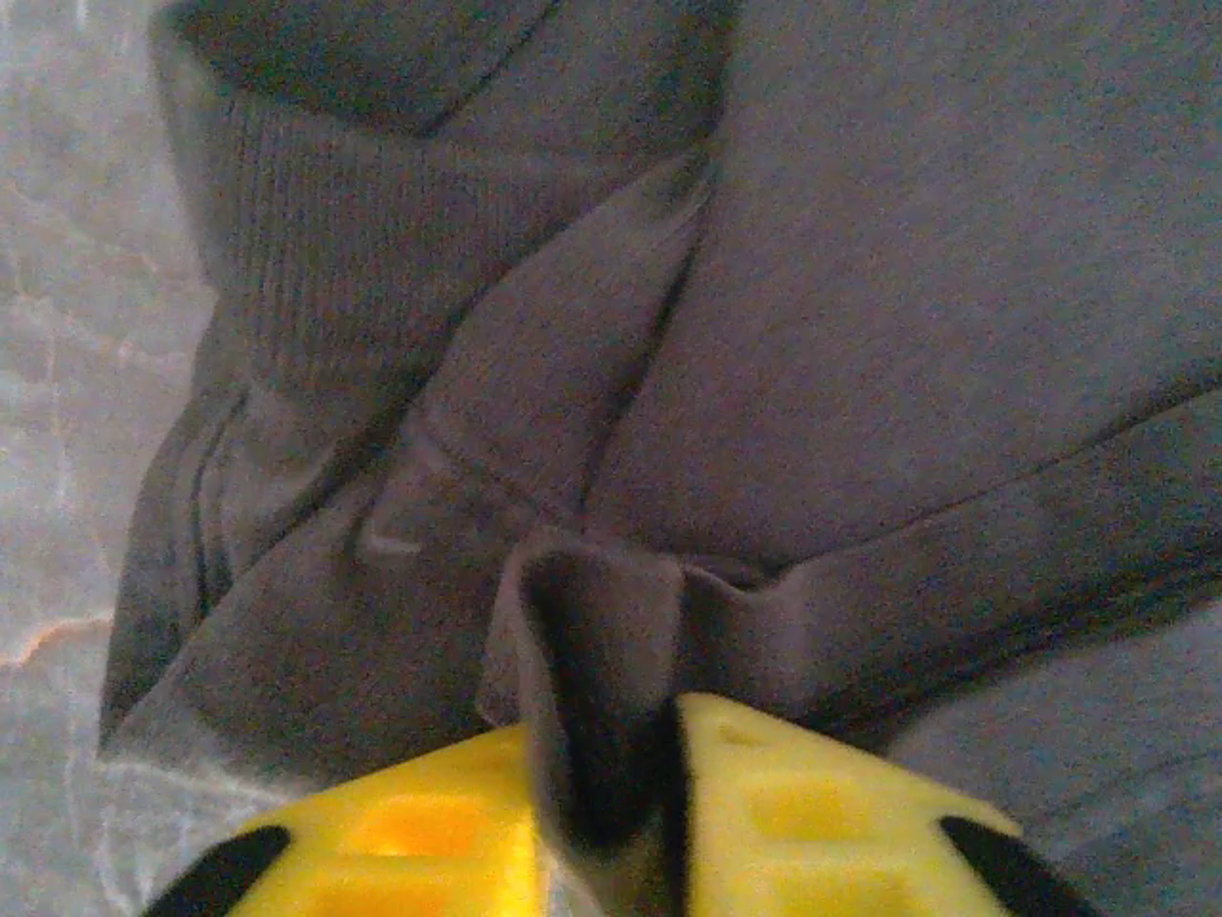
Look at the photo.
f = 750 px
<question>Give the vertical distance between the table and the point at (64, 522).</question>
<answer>Roughly 0.0 inches.</answer>
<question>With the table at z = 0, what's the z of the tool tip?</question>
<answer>Roughly 0.6 inches.</answer>
